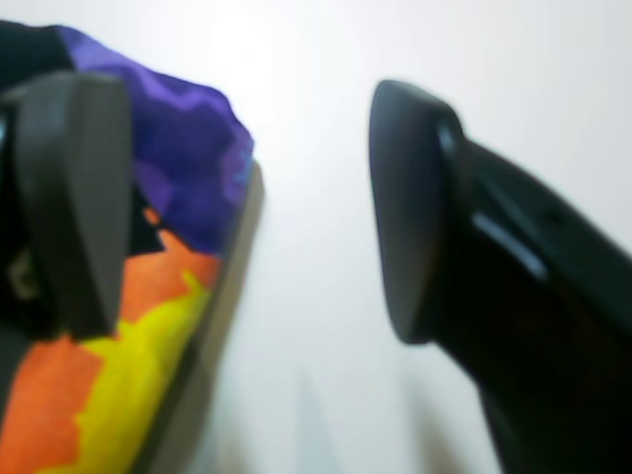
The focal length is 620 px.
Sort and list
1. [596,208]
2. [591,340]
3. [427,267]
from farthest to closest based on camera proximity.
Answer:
[596,208], [427,267], [591,340]

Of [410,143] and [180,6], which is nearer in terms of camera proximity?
[410,143]

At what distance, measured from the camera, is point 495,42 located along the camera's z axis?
0.199m

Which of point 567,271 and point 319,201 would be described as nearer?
point 567,271

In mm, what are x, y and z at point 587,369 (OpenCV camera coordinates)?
(28, 13, 70)

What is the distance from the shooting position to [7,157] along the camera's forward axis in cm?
7.6

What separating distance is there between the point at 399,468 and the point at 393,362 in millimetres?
26

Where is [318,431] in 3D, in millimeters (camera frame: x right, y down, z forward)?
(0, 50, 170)

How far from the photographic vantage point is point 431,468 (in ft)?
0.549

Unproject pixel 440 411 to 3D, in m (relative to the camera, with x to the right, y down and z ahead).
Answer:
(0.031, 0.044, 0.171)

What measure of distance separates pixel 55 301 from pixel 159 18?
145 mm

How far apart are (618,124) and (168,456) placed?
15.9 centimetres

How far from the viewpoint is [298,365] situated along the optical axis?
17.4 centimetres

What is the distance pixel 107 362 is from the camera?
14.3cm

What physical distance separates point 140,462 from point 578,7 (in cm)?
18.9

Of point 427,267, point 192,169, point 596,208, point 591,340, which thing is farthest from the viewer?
point 596,208

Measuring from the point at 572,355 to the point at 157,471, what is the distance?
0.419 ft

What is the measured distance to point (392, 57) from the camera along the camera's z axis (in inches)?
7.78

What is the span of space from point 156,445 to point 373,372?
0.201 ft

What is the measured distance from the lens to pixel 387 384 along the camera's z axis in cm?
17.3

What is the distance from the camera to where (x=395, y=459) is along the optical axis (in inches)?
6.61

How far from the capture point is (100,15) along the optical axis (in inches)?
7.99

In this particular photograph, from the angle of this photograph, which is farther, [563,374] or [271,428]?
[271,428]
